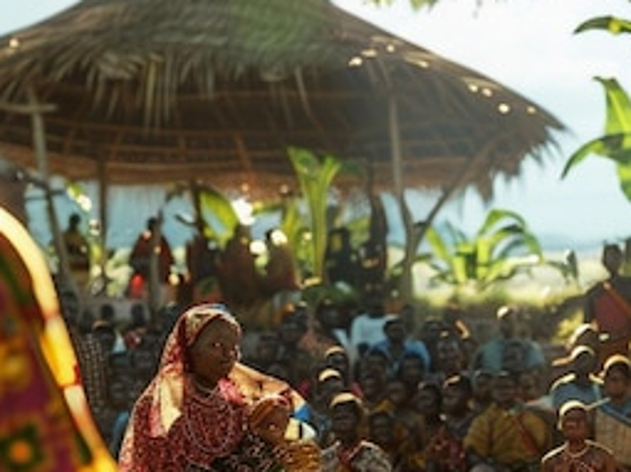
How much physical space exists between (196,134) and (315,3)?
3.16 meters

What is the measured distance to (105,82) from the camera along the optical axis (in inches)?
726

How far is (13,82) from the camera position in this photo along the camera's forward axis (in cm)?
1722

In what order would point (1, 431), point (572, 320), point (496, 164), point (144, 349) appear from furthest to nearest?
point (496, 164) → point (572, 320) → point (144, 349) → point (1, 431)

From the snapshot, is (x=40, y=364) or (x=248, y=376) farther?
(x=248, y=376)

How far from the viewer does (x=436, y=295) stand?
65.4 feet

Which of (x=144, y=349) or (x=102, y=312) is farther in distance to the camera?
(x=102, y=312)

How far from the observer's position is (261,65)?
17119 mm

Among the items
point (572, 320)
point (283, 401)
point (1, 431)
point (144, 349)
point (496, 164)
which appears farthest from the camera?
point (496, 164)

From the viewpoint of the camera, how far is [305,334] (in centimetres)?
1504

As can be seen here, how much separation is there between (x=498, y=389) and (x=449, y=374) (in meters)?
1.91

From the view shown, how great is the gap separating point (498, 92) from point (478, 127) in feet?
2.27

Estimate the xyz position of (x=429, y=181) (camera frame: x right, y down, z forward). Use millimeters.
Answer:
(1287, -616, 20090)

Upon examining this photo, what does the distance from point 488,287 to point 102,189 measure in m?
4.57

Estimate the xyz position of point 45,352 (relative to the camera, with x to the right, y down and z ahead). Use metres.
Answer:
(-0.29, 0.13, 1.95)

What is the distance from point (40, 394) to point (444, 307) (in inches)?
641

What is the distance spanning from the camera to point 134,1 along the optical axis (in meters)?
17.6

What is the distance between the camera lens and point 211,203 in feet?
71.0

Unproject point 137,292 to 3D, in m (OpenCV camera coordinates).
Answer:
(-1.96, 0.63, 19.77)

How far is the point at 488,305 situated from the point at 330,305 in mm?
2454

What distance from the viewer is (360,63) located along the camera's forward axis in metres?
16.8

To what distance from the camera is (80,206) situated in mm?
20037
